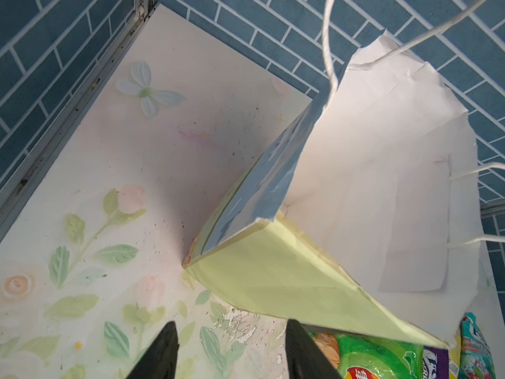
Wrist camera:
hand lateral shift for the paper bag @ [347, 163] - 149 millimetres to the right
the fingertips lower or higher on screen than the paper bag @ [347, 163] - lower
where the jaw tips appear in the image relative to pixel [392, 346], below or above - above
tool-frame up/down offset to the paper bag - 7 millimetres up
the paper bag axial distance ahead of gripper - 202 millimetres
